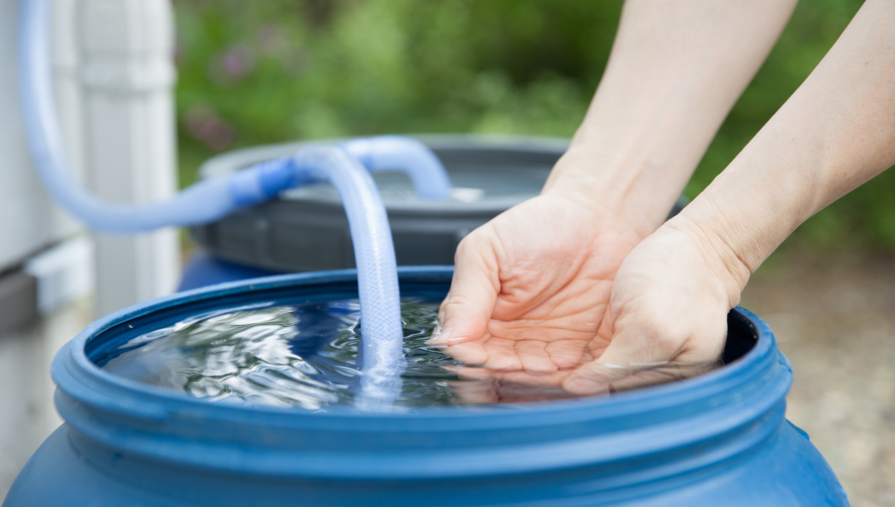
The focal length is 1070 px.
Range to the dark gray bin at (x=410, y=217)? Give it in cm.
97.7
